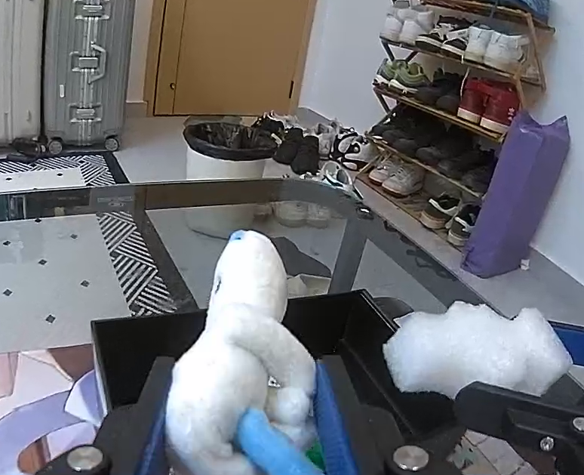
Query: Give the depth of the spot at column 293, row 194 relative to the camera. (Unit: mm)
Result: approx. 678 mm
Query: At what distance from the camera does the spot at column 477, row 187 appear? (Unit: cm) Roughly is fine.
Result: approx. 161 cm
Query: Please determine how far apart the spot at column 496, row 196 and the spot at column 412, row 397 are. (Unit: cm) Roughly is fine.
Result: approx. 140 cm
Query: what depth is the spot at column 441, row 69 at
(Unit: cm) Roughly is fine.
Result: approx. 185 cm
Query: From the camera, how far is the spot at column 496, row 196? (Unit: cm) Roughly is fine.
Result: approx. 149 cm
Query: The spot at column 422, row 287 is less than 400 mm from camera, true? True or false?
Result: false
